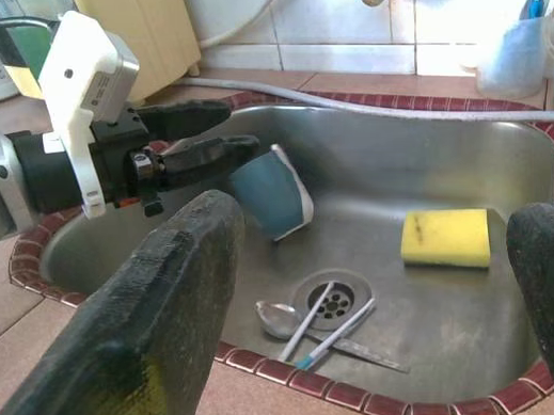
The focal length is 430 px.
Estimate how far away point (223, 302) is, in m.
0.088
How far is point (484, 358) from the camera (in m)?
0.378
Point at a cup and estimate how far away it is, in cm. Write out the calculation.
Position in the image: (272, 192)
Endpoints: (249, 213), (299, 178)
Span in the image = √((299 - 249)² + (213 - 178)²) = 61 px
Actual span ≈ 6.9 cm
Distance from the camera = focal length × actual span / span in the image = 430 × 6.9 / 61 = 48.6 cm
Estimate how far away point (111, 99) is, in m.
0.225
